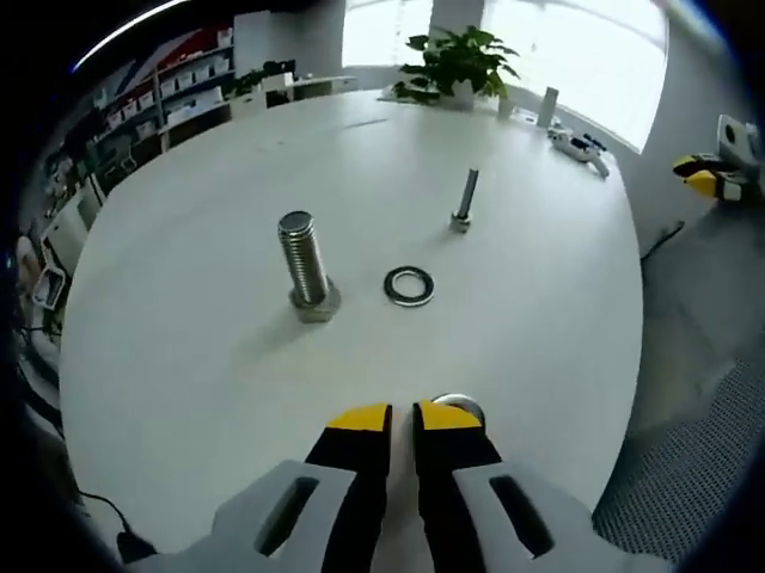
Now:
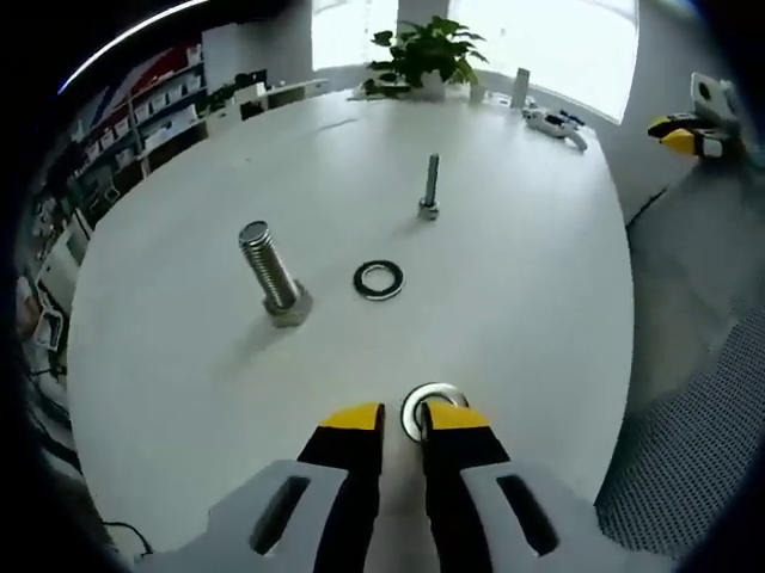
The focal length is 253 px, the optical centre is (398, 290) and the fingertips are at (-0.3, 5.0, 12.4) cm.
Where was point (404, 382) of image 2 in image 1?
[424, 389]
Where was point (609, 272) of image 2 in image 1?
[622, 302]
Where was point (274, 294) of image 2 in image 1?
[303, 288]
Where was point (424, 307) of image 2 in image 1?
[450, 318]
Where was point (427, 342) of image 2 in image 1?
[452, 352]
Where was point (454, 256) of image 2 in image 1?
[483, 271]
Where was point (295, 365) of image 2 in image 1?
[320, 363]
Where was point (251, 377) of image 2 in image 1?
[271, 370]
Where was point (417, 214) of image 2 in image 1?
[449, 225]
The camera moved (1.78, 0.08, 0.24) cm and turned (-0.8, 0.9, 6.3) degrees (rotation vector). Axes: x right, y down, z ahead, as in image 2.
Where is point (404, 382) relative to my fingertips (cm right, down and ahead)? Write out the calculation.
Match in image 1: (424, 389)
Lens distortion: too large to triangulate
Estimated depth ≈ 13.4 cm
Right of the camera ≈ 0.3 cm
Down from the camera ≈ 5.2 cm
From the fingertips = (right, down, depth) − fingertips = (0.3, 5.2, 13.4) − (-0.3, 5.0, 12.4) = (0.6, 0.2, 1.0) cm
Between the fingers? maybe
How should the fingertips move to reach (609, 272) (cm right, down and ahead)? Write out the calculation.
Match in image 1: (622, 302)
Lens distortion: too large to triangulate
Estimated depth ≈ 19.0 cm
Right of the camera ≈ 21.3 cm
Down from the camera ≈ -1.8 cm
From the fingertips = (right, down, depth) − fingertips = (21.3, -1.8, 19.0) − (-0.3, 5.0, 12.4) = (21.6, -6.8, 6.6) cm
Between the fingers? no
